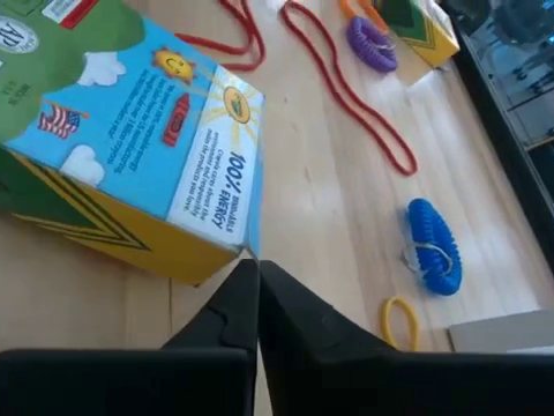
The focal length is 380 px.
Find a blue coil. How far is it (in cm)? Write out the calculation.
Location: (435, 247)
Edges: (423, 199), (448, 295)
Size in pixels = sqrt((448 - 423)**2 + (295 - 199)**2) = 99 px
Physical size ~ 5.7 cm
Depth = focal length * physical size / size in pixels = 380 * 5.7 / 99 = 21.9 cm
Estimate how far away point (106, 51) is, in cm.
10.6
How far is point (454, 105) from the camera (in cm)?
38.0
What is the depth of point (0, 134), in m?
0.079
